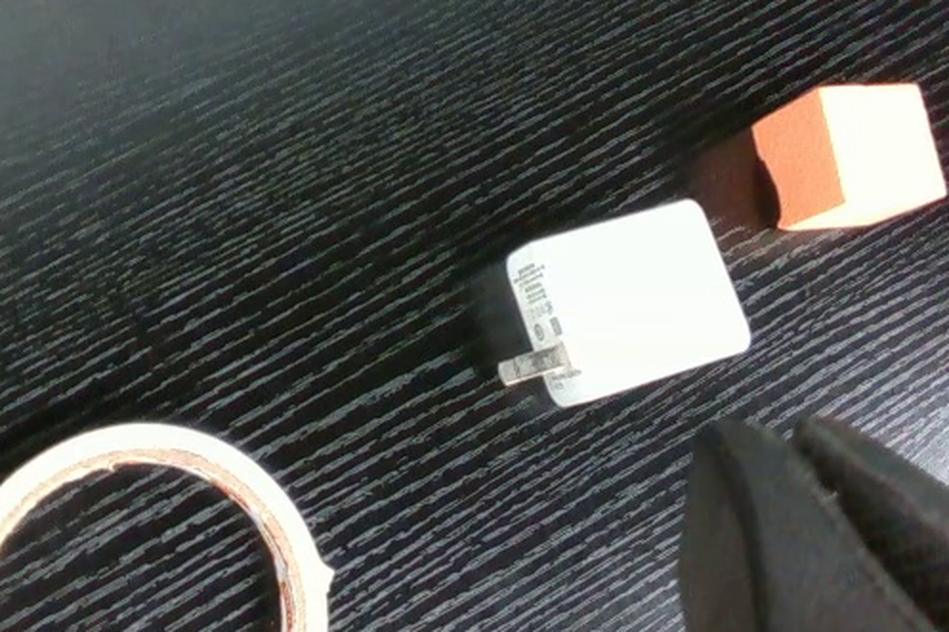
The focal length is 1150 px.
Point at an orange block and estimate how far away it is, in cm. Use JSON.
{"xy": [848, 157], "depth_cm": 34.3}
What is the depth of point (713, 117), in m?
0.38
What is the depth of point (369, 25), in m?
0.36
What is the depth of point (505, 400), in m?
0.33
